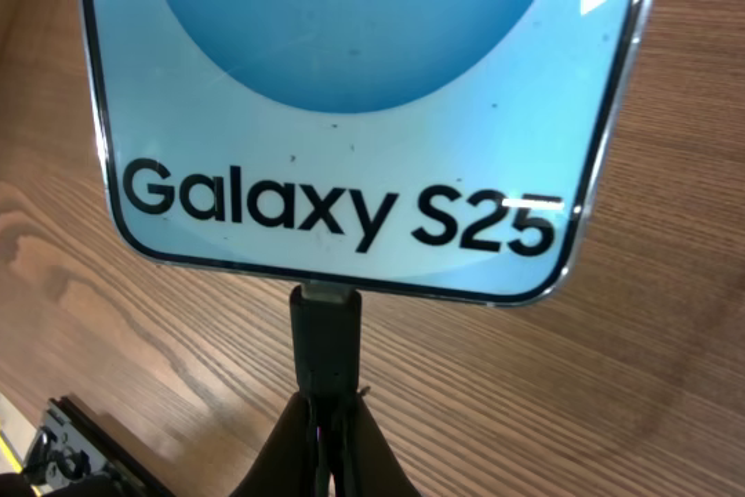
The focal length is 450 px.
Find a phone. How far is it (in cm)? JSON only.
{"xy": [352, 142], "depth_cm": 6.0}
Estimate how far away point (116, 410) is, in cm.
45.8
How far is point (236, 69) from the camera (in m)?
0.060
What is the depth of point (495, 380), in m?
0.300
